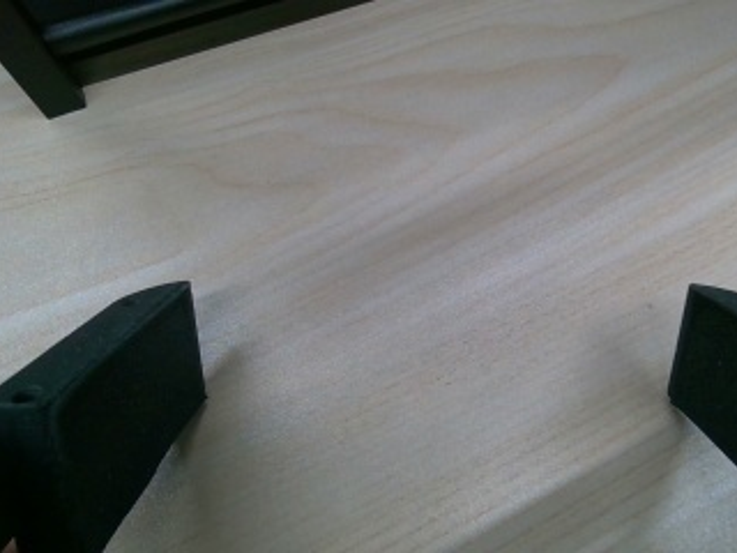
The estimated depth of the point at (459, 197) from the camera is 167 mm.
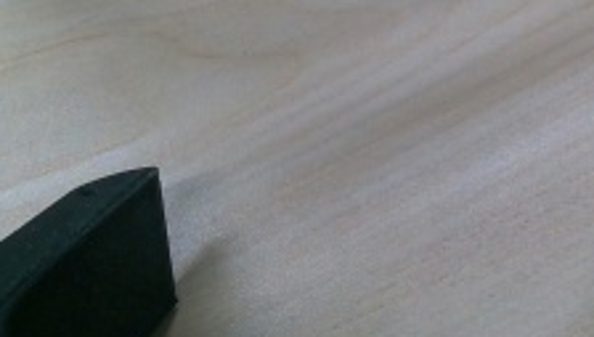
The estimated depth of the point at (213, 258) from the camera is 134 mm.
